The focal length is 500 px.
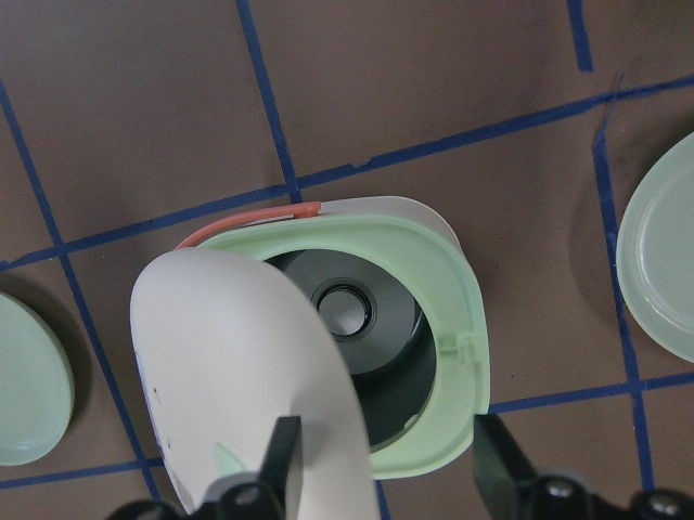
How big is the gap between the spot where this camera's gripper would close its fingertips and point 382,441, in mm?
150

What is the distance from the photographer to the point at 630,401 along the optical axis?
43.3 centimetres

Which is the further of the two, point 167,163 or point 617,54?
point 167,163

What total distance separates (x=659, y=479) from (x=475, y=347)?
1.038ft

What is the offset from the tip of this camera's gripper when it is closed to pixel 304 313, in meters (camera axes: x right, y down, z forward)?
(-0.030, -0.038, 0.030)

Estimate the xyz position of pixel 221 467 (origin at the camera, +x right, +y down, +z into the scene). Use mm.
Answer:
(-34, 54, 128)

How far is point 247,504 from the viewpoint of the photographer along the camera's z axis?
10.9 centimetres

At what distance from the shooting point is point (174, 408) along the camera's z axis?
245mm

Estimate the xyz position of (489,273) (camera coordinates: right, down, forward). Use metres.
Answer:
(0.115, 0.014, 0.426)

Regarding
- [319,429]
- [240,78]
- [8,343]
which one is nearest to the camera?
[319,429]

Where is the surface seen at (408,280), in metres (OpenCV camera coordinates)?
(0.028, 0.012, 0.253)

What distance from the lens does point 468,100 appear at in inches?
15.57

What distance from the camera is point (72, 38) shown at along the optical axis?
427 millimetres

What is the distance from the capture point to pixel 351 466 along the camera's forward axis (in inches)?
6.67

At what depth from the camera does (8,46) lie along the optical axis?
437 mm

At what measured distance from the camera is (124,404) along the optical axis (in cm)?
51.8

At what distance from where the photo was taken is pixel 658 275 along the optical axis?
1.298ft

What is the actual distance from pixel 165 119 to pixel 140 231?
0.106 metres

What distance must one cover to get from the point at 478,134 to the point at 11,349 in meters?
0.506

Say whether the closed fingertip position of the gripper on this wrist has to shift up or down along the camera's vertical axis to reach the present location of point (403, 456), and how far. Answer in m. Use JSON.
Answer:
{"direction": "down", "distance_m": 0.053}

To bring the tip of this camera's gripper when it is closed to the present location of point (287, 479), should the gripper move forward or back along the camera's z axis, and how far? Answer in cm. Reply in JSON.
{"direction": "back", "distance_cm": 3.7}

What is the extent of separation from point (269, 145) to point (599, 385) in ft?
1.154

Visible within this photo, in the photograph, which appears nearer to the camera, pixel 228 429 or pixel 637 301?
pixel 228 429

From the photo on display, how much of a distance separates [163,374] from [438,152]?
0.890ft

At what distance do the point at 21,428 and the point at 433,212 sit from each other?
1.623 ft

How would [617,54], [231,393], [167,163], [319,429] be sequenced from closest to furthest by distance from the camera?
[319,429], [231,393], [617,54], [167,163]

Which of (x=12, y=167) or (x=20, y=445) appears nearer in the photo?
(x=12, y=167)
